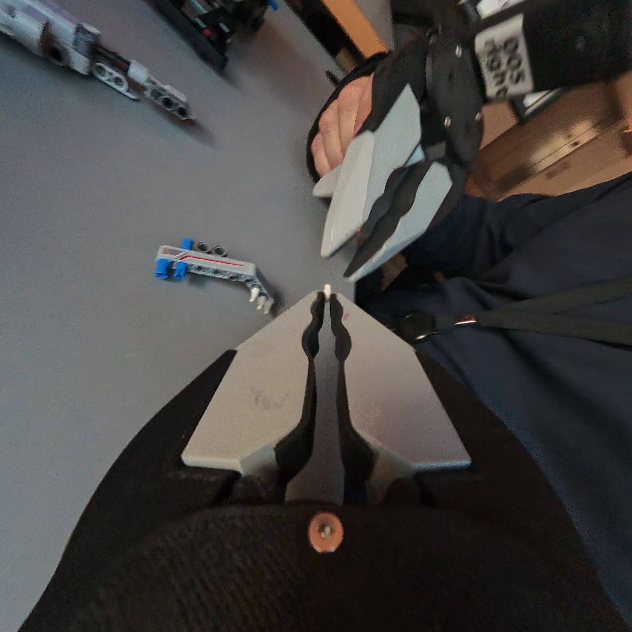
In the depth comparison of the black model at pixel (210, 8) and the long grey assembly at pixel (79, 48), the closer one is the long grey assembly.
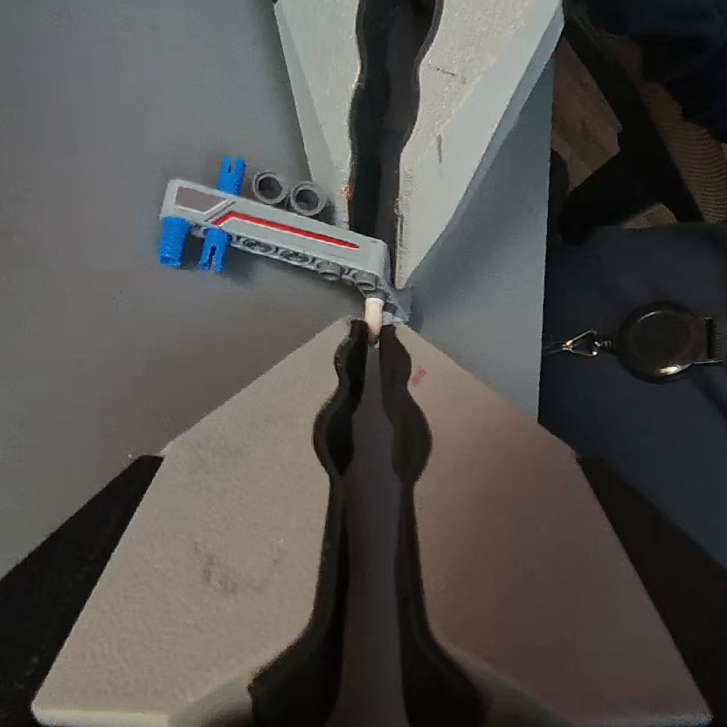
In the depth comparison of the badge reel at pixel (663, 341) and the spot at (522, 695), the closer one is the spot at (522, 695).
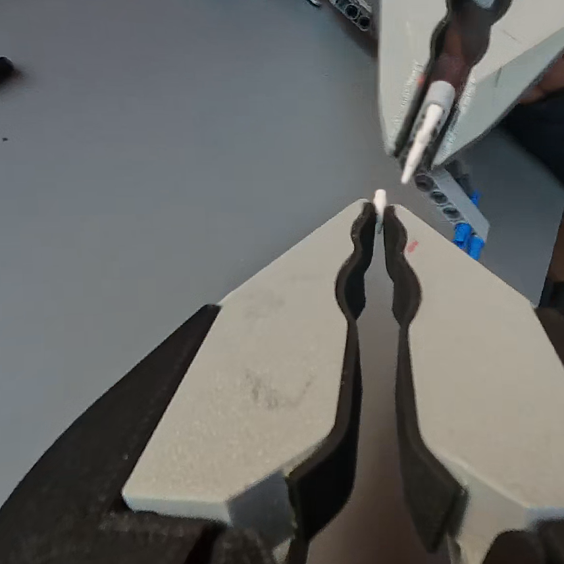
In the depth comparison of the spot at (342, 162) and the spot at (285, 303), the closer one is the spot at (285, 303).
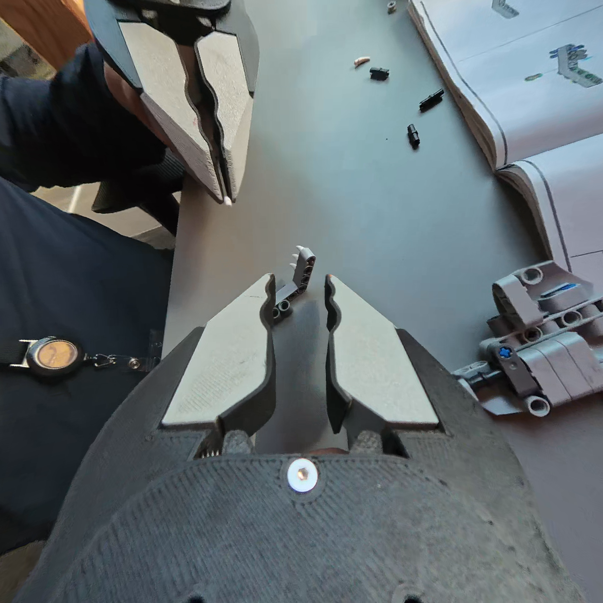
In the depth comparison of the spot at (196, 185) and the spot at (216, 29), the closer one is the spot at (216, 29).
